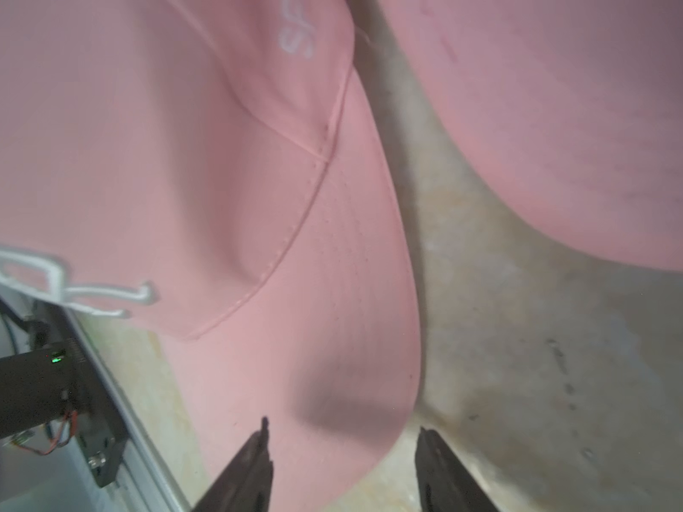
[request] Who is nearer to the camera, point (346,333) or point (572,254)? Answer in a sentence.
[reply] Weighing point (346,333) against point (572,254) for camera distance, the nearer is point (572,254).
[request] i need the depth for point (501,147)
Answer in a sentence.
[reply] Point (501,147) is at a depth of 8.7 cm.
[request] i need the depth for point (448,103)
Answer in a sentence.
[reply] The camera's distance to point (448,103) comes out to 9.2 cm.
